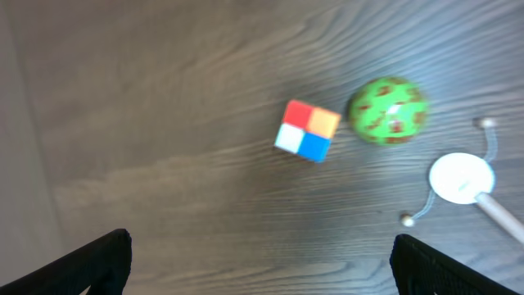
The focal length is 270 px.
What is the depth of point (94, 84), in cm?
40.3
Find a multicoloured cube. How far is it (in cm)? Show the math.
Location: (309, 122)
Endpoints: (282, 122), (331, 139)
Apparent size = √((331 − 282)² + (139 − 122)²) = 52 px
Physical size ≈ 5.0 cm
Depth = focal length × physical size ÷ apparent size = 270 × 5.0 ÷ 52 = 26.0 cm
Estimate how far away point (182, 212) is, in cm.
37.5
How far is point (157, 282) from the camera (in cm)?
40.1
